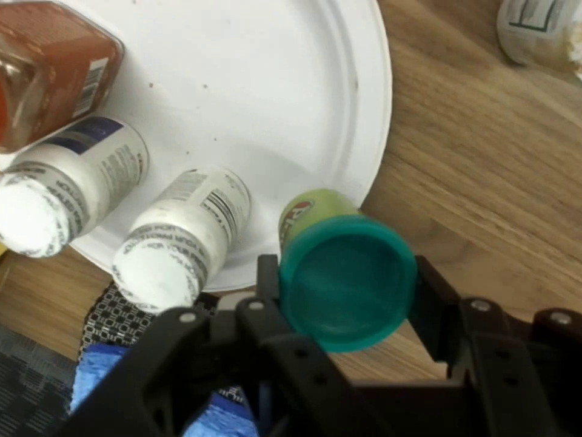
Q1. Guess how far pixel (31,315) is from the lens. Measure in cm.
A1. about 32.5 centimeters

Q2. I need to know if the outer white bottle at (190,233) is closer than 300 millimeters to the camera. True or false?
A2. true

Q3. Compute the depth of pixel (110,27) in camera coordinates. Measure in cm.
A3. about 22.2 centimeters

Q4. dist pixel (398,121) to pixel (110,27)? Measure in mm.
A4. about 154 millimeters

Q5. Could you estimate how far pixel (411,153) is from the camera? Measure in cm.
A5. about 23.8 centimeters

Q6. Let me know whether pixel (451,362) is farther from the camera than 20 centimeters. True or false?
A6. false

